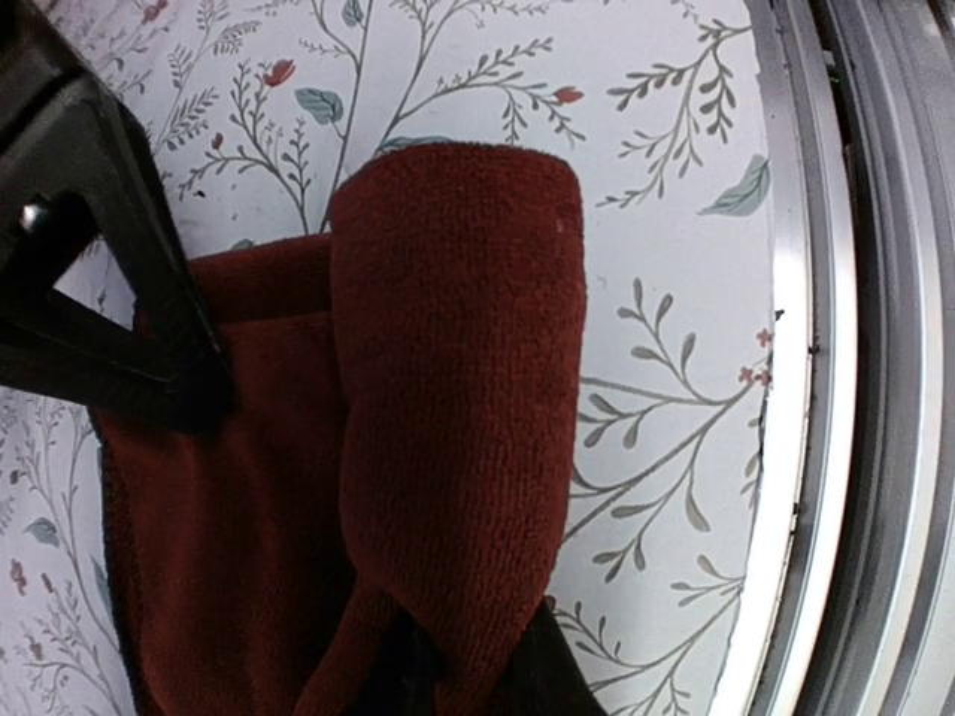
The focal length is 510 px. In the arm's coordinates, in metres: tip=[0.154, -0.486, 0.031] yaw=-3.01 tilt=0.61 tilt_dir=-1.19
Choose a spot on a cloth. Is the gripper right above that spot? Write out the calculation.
Cloth: pixel (382, 481)
Where the gripper would land: (492, 573)
Error right in the picture: about -0.010 m
Error up in the picture: about 0.029 m
Picture right, in the arm's axes = (cos(yaw), sin(yaw)) = (cos(-3.01), sin(-3.01)) = (-0.991, -0.131)
Picture up, in the arm's axes = (-sin(yaw), cos(yaw)) = (0.131, -0.991)
Move = error right * picture right + error up * picture up = -0.010 * (-0.991, -0.131) + 0.029 * (0.131, -0.991) = (0.014, -0.027) m
Target = tip + move = (0.154, -0.486) + (0.014, -0.027) = (0.168, -0.513) m
Distance to move = sqrt(0.014^2 + (-0.027)^2) = 0.030 m
Lined up (within 0.02 m)? 0.030 >= 0.02, so no
